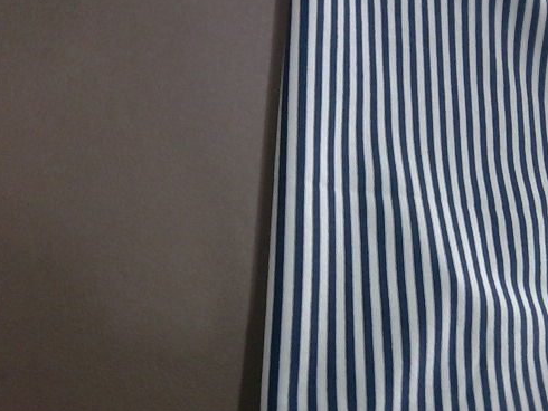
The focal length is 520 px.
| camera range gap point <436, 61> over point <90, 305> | 6 cm. |
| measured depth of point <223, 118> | 18 cm. |
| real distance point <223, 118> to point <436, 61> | 9 cm. |
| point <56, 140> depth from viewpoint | 16 cm. |
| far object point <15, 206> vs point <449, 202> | Point <449, 202>. |
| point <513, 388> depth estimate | 19 cm. |
